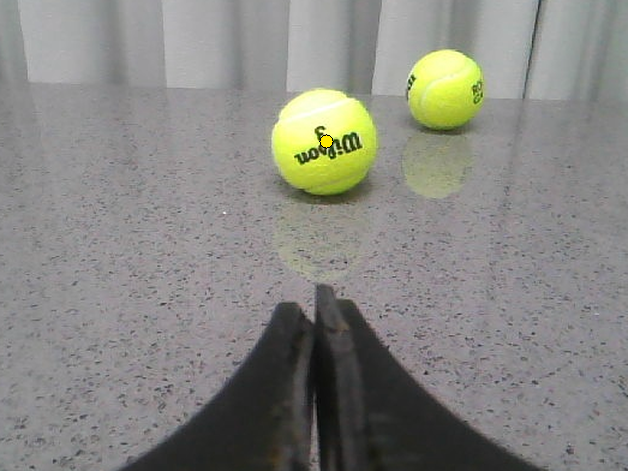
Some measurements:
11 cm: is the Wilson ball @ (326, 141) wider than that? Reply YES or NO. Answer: NO
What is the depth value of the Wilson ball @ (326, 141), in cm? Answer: About 37.1 cm.
